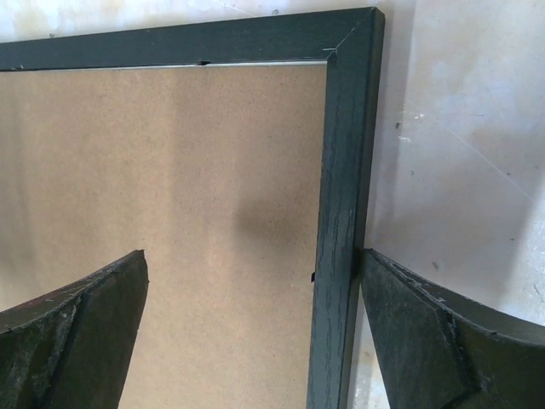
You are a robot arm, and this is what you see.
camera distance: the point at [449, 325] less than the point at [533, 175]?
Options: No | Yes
Yes
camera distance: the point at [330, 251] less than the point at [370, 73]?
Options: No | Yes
No
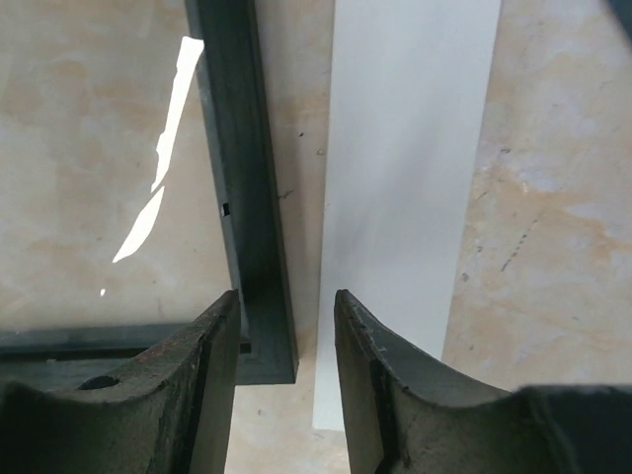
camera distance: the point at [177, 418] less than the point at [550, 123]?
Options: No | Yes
Yes
